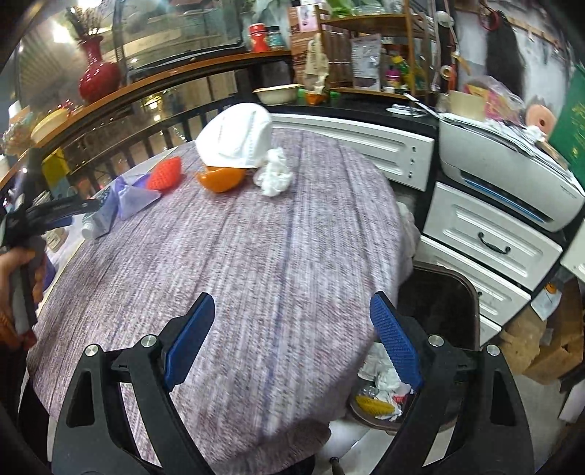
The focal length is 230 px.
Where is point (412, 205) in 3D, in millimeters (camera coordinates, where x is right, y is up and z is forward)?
(347, 90, 585)

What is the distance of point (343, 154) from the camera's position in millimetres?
385

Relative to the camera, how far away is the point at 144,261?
235mm

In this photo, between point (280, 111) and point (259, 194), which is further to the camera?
point (280, 111)

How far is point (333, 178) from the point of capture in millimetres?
319

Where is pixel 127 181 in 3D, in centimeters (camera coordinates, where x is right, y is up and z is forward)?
(-44.3, 14.8, 46.7)

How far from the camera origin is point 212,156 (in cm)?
29.1

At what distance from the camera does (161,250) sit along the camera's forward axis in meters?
0.25

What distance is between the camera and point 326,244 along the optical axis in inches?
8.73

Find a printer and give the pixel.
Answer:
[512, 175]

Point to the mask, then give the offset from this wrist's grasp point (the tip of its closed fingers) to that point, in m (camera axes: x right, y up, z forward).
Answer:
(238, 141), offset (-0.078, 0.169, 0.157)

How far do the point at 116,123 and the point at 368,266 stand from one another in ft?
5.00

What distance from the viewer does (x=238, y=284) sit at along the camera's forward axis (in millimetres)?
197

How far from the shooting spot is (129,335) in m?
0.16

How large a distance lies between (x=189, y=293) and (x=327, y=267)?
132 millimetres

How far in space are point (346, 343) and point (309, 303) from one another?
0.04m

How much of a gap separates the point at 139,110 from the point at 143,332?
1.44 meters

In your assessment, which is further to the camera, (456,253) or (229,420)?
(456,253)

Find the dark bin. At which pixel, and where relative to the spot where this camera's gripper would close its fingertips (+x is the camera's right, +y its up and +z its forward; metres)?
(450, 300), offset (0.320, -0.094, 0.237)

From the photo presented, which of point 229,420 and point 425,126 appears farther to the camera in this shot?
point 425,126
